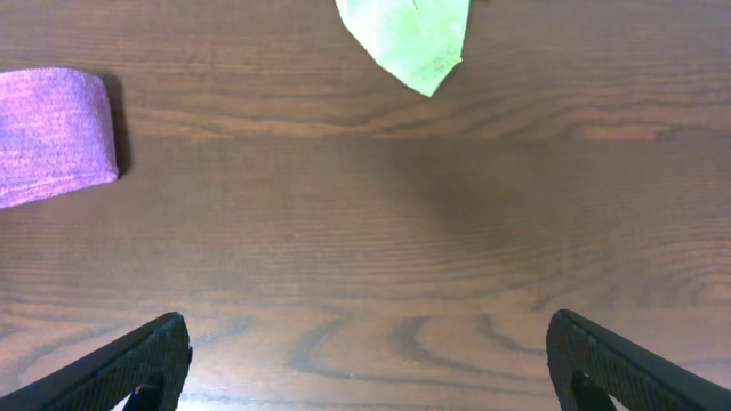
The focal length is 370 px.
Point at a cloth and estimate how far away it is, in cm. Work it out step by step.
Pixel: (57, 131)
Endpoints: (45, 69), (59, 193)
Span in the image = √((59 − 45)² + (193 − 69)²) = 125 px
Real span ≈ 11.3 cm
Depth = focal length × real span ÷ span in the image = 370 × 11.3 ÷ 125 = 33.4 cm
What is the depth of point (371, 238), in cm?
35.7
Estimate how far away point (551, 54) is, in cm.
43.7
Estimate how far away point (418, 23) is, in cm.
40.3
